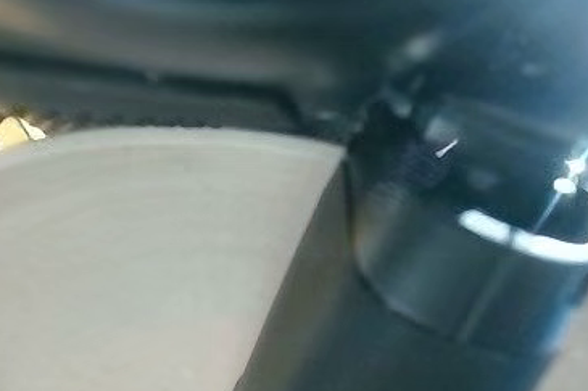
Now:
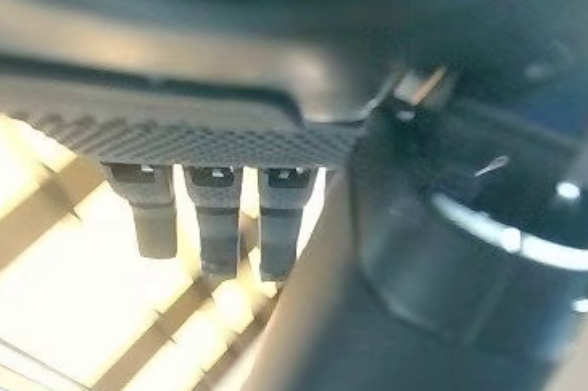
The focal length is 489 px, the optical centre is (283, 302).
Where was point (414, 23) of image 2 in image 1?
on the gripper
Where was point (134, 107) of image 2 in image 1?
on the gripper
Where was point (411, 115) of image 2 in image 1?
on the gripper
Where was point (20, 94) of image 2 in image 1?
on the gripper
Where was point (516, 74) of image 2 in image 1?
on the gripper
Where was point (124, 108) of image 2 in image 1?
on the gripper
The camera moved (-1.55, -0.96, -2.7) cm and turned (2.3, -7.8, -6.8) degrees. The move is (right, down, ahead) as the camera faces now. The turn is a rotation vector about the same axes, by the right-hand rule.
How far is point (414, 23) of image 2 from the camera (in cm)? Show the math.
Same point in image 1: it moves with the camera, so can't triangulate
Depth by eye ≈ 4.8 cm
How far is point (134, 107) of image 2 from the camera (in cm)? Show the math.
Same point in image 1: it moves with the camera, so can't triangulate
Depth by eye ≈ 6.3 cm
